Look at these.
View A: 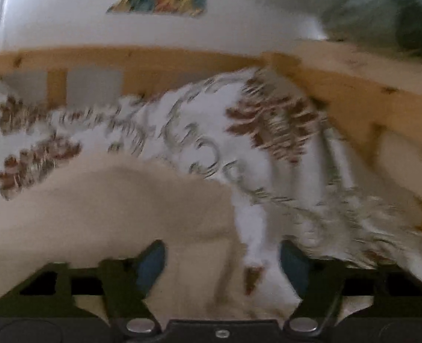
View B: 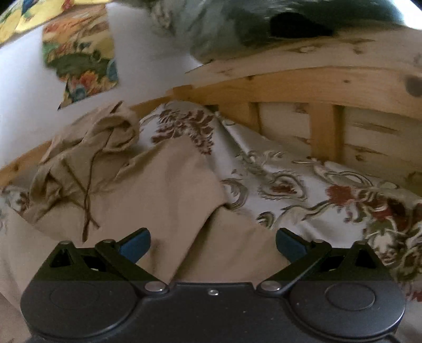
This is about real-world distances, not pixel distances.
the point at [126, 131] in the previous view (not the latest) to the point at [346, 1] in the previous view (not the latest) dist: 397mm
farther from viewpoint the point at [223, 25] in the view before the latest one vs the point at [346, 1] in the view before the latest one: the point at [223, 25] in the view before the latest one
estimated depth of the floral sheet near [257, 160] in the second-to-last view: 370mm
